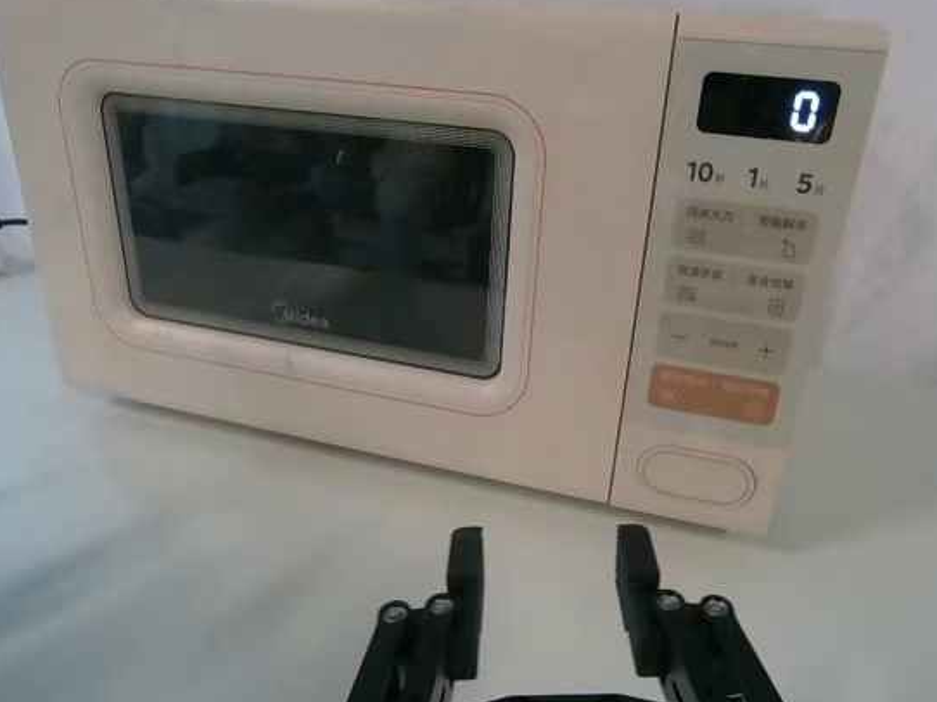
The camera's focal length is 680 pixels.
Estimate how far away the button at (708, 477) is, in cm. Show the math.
True span ≈ 5.8 cm
Opposite edges: (636, 464), (754, 486)
Span in pixels = sqrt((754 - 636)^2 + (486 - 464)^2) = 120 px
Distance = focal length * true span / span in pixels = 680 * 5.8 / 120 = 32.9 cm
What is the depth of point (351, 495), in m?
0.37
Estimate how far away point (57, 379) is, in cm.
45.9
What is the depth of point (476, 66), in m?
0.29
